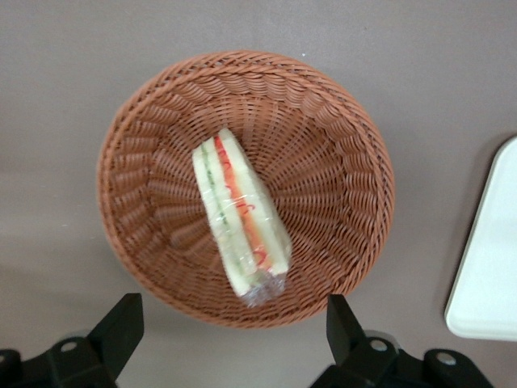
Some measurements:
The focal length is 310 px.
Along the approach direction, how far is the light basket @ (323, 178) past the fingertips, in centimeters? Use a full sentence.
Measured along the approach axis, the fingertips are short of the light basket @ (323, 178) by 18.2cm.
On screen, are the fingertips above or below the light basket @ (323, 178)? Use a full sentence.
In the 2D image, the fingertips are below the light basket @ (323, 178).
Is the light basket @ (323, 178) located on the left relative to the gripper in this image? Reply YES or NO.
NO
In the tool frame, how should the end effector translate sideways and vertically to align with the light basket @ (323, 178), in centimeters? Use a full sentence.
To center the light basket @ (323, 178) on the tool axis, the gripper moves 8.0cm to the right and 4.4cm up.
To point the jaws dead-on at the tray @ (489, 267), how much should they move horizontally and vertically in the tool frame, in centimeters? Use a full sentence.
The alignment correction needed for the tray @ (489, 267) in gripper coordinates is 29.2cm to the right and 6.7cm down.
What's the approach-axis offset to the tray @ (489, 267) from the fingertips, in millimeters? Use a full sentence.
Measured along the approach axis, the fingertips are short of the tray @ (489, 267) by 207mm.
